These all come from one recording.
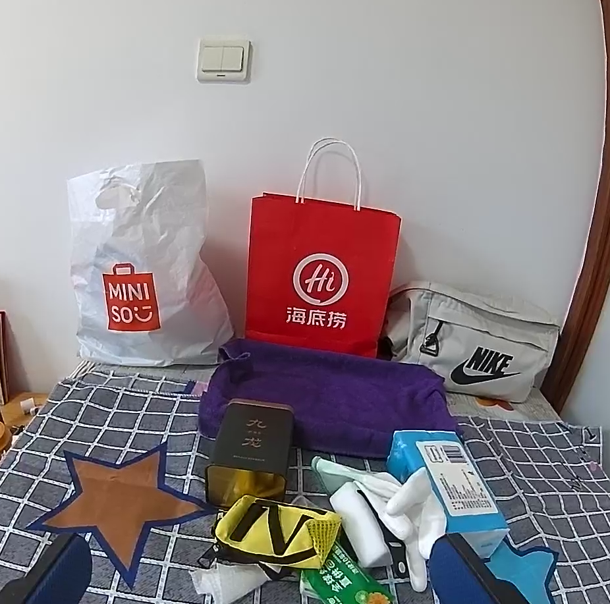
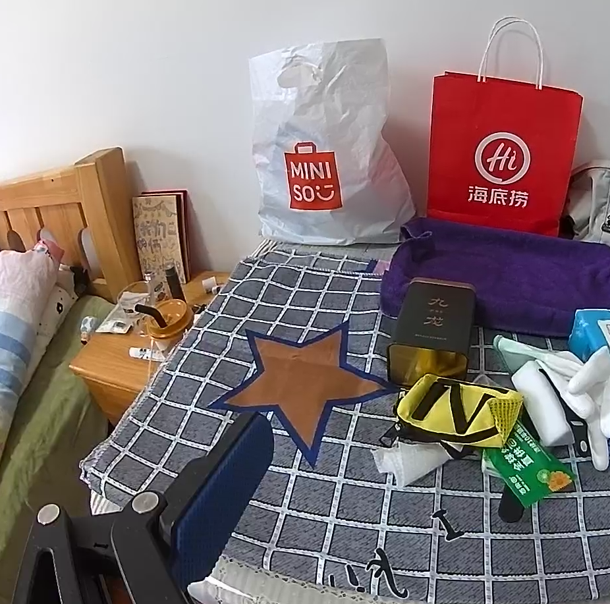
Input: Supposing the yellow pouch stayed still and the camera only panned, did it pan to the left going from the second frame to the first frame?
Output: No.
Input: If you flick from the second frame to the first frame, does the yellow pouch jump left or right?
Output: Left.
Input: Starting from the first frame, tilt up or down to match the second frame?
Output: Down.
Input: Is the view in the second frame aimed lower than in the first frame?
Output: Yes.
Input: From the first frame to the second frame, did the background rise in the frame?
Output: Yes.
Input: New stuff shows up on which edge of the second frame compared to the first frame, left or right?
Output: Left.
